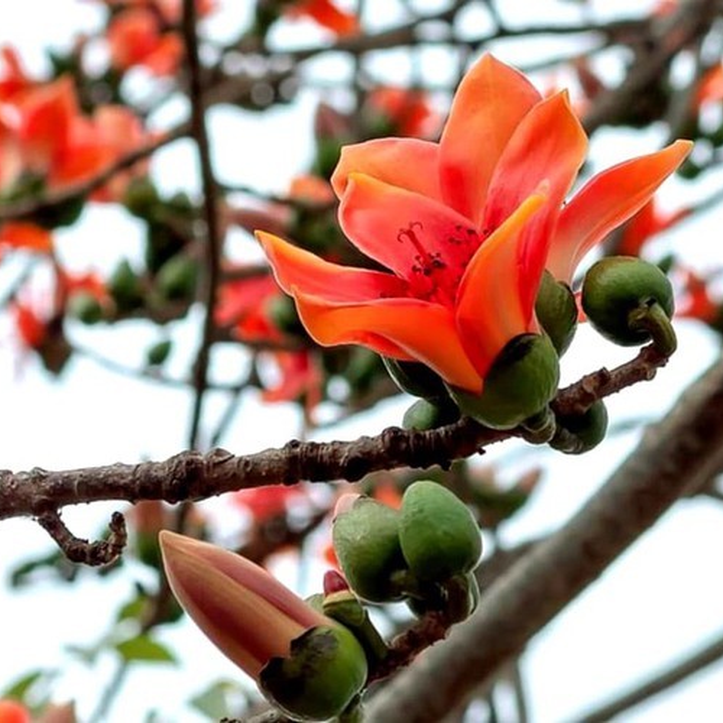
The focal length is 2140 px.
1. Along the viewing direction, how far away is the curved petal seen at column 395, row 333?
about 21.7 in
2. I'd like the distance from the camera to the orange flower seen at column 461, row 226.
about 23.1 in
